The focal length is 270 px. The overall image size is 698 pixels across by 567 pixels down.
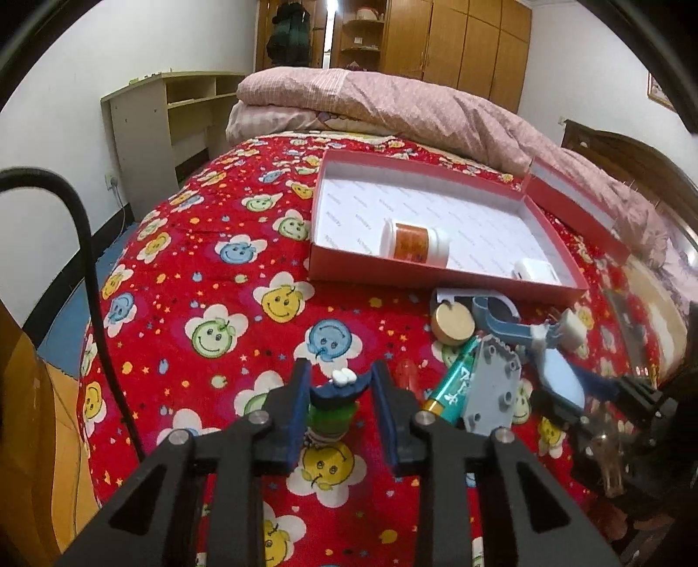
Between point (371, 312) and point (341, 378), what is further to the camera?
point (371, 312)

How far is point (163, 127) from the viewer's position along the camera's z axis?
31.87 inches

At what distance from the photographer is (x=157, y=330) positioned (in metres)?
0.148

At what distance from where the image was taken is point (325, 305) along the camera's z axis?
0.586 feet

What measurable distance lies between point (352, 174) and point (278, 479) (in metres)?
0.298

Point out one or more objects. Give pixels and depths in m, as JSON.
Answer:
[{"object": "white case", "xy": [530, 268], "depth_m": 0.202}, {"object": "orange label", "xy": [415, 242], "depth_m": 0.169}, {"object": "teal tube", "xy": [454, 384], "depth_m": 0.141}, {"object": "pink folded quilt", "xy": [393, 105], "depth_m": 0.597}, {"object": "red smiley-face blanket", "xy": [218, 305], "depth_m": 0.168}, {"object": "red shallow box", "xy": [441, 279], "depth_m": 0.176}]

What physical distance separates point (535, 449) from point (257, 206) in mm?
307

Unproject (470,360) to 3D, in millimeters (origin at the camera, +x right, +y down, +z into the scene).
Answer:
(82, 39, 150)

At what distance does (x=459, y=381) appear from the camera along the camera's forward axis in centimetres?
14.2

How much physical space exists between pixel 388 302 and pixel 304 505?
140mm

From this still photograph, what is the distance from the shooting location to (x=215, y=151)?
175.5cm

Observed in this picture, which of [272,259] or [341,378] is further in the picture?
[272,259]

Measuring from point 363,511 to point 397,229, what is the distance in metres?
0.169

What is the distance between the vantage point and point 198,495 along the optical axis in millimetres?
54

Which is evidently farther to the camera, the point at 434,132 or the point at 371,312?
the point at 434,132

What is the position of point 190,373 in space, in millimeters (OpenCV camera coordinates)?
(-86, 44, 135)

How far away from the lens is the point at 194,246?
197 millimetres

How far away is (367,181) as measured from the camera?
0.289 meters
